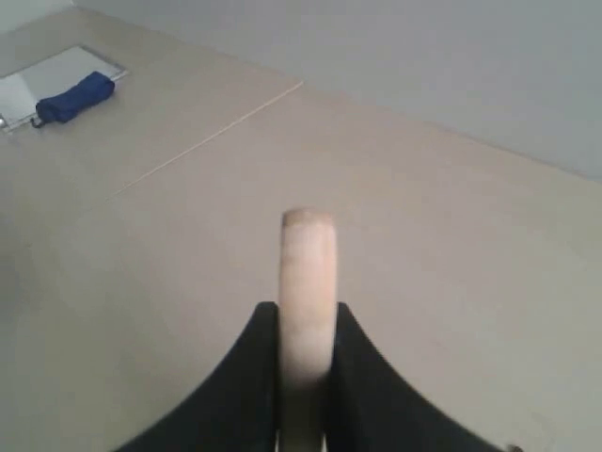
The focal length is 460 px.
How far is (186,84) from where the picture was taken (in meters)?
0.91

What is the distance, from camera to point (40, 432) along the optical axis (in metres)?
0.43

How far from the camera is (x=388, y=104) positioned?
27.11 inches

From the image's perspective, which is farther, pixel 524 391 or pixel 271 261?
pixel 271 261

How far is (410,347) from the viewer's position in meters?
0.41

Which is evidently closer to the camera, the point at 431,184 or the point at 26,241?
the point at 431,184

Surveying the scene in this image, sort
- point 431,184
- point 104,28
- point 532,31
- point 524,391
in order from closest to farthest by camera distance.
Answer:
point 524,391 → point 532,31 → point 431,184 → point 104,28

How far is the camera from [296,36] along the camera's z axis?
2.517ft

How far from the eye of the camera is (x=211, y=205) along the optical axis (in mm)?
613

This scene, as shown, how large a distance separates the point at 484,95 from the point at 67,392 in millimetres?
553

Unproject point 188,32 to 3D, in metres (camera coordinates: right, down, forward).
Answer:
(-0.258, -0.407, 1.084)

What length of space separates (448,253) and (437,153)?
0.17 m

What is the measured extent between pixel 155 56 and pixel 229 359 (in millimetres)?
1074

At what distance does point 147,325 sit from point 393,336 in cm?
25.5

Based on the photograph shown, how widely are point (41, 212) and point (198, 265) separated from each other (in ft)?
1.01

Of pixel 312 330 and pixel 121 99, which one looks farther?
pixel 121 99

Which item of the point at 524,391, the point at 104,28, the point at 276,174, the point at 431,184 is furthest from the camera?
the point at 104,28

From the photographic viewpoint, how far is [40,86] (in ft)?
3.31

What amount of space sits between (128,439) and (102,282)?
20.5 cm

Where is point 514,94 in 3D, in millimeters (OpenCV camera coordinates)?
(241, -127, 525)

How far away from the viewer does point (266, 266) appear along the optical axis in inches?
20.13

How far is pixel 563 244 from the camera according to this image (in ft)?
1.48

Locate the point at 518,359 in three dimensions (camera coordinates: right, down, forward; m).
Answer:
(0.177, 0.122, 0.378)
